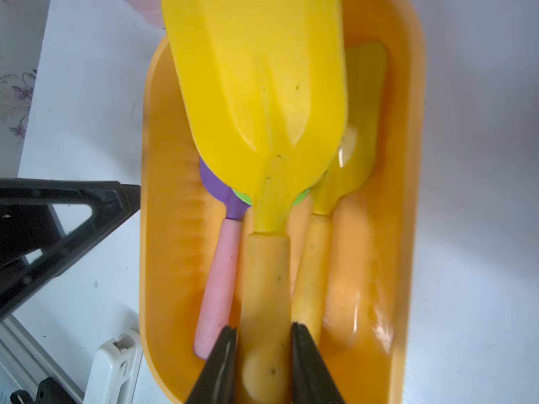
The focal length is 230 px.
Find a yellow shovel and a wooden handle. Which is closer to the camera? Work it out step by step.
Yellow shovel: pixel (258, 55), depth: about 9.8 cm
Wooden handle: pixel (309, 302), depth: about 16.7 cm
Compare the depths: 9.8 < 16.7
Answer: yellow shovel
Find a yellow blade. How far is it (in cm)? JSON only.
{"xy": [350, 167], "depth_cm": 15.4}
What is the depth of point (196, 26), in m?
0.103
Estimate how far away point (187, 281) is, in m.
0.197
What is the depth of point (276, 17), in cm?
9.2
